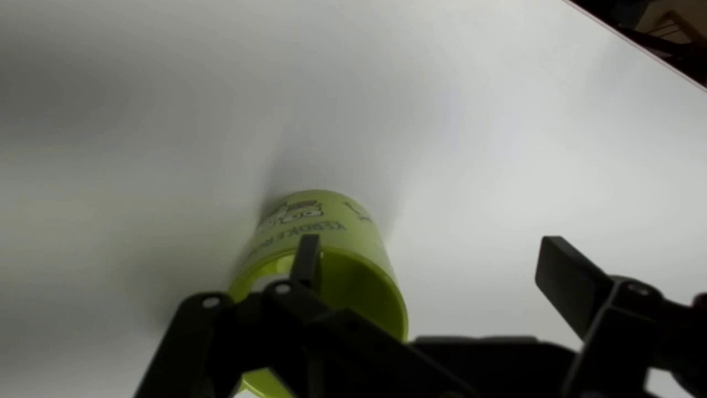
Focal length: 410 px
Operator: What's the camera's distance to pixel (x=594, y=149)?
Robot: approx. 26.5 cm
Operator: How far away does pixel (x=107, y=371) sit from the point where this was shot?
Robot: approx. 29.3 cm
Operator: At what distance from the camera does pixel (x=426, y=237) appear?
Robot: approx. 27.8 cm
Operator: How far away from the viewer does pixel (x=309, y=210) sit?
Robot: approx. 22.1 cm
